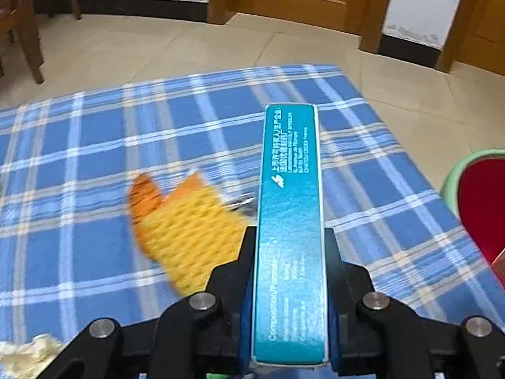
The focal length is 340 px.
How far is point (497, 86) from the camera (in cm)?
175.8
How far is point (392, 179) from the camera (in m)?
0.313
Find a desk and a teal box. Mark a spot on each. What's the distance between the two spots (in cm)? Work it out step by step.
Desk: pixel (79, 172), depth ≈ 27.1 cm
Teal box: pixel (290, 227), depth ≈ 9.1 cm
Gap in the image plane ≈ 20.1 cm
Depth gap = 27.1 − 9.1 = 18.0 cm
Straight-line distance = √(gap in the image plane² + depth gap²) = √(20.1² + 18.0²) = 27.0 cm
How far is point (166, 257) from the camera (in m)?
0.168
